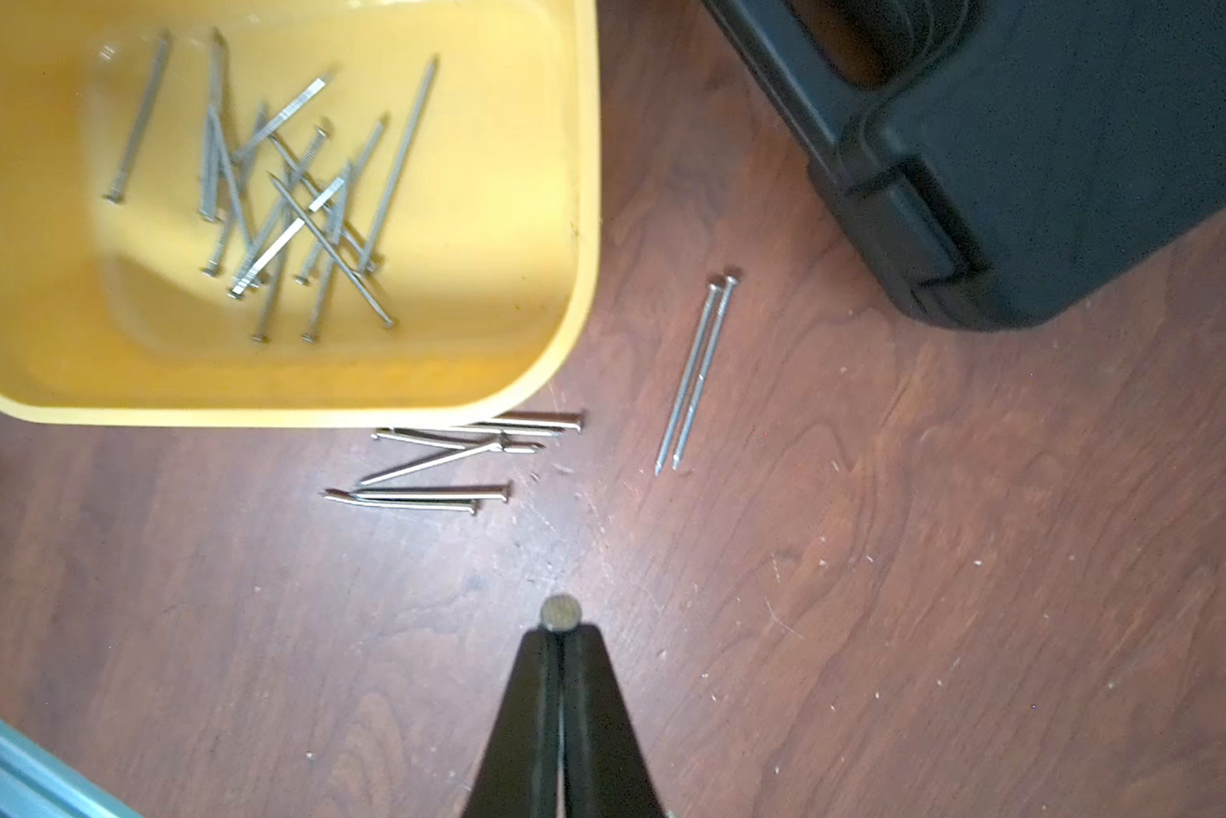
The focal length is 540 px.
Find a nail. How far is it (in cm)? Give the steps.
Pixel: (161, 50)
Opposite edges: (111, 201), (170, 34)
Size in pixels = √((170 - 111)² + (201 - 34)²) = 177 px
Actual size ≈ 7.0 cm
Distance from the camera = focal length × actual size / size in pixels = 540 × 7.0 / 177 = 21.4 cm
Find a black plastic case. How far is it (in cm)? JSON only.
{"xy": [1113, 40], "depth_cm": 12.3}
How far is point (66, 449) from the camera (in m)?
0.254
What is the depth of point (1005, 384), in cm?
19.7
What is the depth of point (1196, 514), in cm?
19.5
